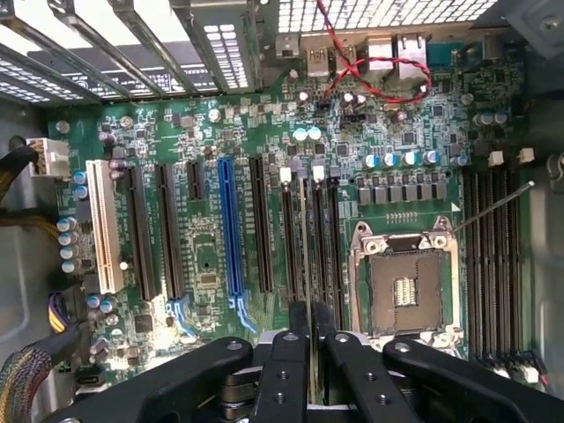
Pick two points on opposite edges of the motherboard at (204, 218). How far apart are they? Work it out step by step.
Physical size ~ 27.2 cm
Endpoints: (62, 230), (463, 199)
Apparent size = sqrt((463 - 62)**2 + (230 - 199)**2) = 402 px
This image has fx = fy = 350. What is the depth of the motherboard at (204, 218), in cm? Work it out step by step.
Depth = focal length * physical size / apparent size = 350 * 27.2 / 402 = 23.7 cm
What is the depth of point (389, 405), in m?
0.07
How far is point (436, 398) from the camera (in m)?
0.09
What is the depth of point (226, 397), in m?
0.10
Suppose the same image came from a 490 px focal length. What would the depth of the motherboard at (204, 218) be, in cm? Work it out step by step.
Depth = focal length * physical size / apparent size = 490 * 27.2 / 402 = 33.2 cm
